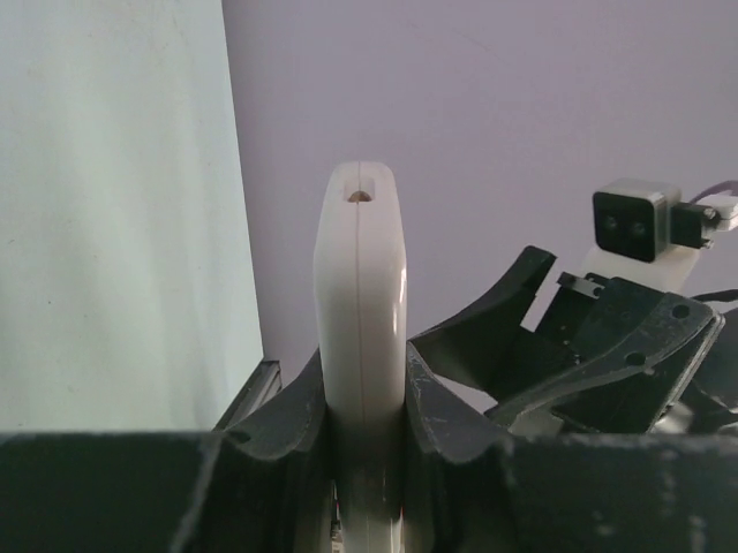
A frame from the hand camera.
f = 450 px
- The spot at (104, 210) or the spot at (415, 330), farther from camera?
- the spot at (415, 330)
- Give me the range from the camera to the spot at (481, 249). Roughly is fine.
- 30 inches
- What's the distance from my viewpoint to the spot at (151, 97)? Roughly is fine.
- 16 inches
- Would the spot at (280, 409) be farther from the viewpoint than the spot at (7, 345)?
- no
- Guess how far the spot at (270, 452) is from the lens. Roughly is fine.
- 3 inches
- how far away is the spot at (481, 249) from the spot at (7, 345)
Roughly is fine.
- 25 inches
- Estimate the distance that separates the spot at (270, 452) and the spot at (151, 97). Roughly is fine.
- 17 inches
